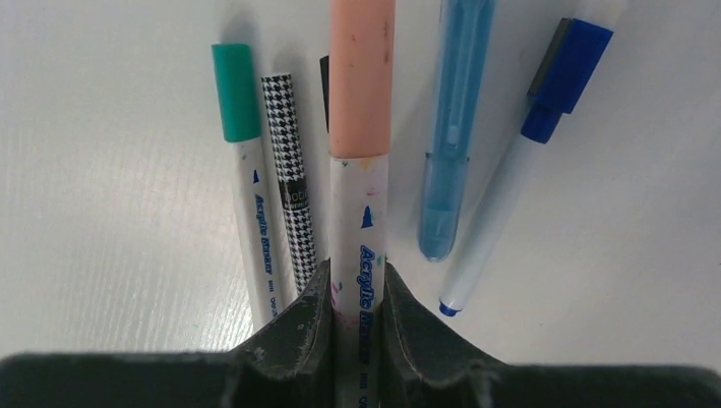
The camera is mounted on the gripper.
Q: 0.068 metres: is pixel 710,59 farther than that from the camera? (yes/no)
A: Yes.
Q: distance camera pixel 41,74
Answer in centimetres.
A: 15.9 centimetres.
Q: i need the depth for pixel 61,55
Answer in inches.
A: 6.1 inches.
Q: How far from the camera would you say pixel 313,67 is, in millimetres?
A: 143 millimetres.
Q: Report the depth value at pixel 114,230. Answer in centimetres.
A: 18.1 centimetres.
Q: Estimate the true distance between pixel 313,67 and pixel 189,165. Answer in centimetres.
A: 6.0 centimetres.
